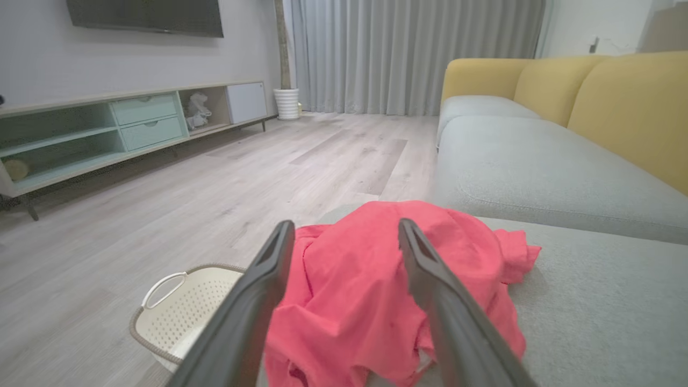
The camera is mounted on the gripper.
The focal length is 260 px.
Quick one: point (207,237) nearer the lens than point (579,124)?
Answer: yes
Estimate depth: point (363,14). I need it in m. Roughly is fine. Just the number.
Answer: 3.3
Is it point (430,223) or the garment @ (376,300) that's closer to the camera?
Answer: garment @ (376,300)
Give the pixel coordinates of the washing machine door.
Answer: no washing machine door visible
